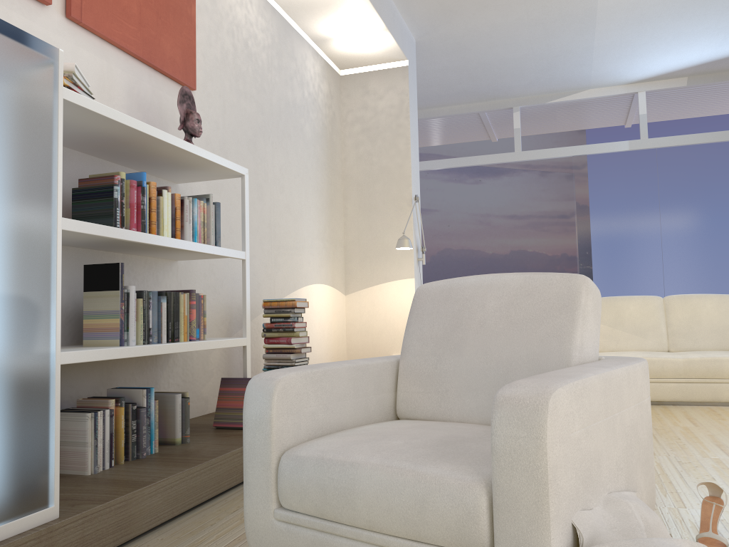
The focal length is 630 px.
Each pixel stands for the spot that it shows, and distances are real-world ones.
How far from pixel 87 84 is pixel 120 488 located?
1.56 metres

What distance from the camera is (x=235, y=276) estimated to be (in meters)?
4.22

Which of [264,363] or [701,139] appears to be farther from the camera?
[701,139]

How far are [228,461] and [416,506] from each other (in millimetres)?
1461

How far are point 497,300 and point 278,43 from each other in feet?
12.2

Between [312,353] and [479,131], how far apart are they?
5492 mm

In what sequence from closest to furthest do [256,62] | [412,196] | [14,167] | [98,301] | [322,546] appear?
1. [322,546]
2. [14,167]
3. [98,301]
4. [256,62]
5. [412,196]

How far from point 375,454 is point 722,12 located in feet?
21.0

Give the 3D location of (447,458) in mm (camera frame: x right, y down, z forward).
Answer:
(198, 440, 1504)

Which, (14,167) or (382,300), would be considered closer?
(14,167)

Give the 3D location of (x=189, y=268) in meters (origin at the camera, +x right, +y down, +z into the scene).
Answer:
(-1.03, -0.03, 3.71)

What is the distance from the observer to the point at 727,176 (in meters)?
7.60

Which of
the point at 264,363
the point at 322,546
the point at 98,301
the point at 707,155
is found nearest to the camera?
the point at 322,546

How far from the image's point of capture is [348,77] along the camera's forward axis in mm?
6390

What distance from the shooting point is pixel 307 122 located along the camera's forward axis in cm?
552

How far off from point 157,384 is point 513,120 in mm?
6463

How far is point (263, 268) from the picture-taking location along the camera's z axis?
460 cm

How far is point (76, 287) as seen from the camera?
9.36 ft

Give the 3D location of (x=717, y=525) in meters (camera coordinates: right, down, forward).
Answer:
(1.13, 0.80, 2.01)

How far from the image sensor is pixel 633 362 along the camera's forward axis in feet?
5.89

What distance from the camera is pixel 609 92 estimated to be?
26.4ft

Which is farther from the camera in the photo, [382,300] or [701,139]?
[701,139]

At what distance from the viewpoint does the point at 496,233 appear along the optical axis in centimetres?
1401
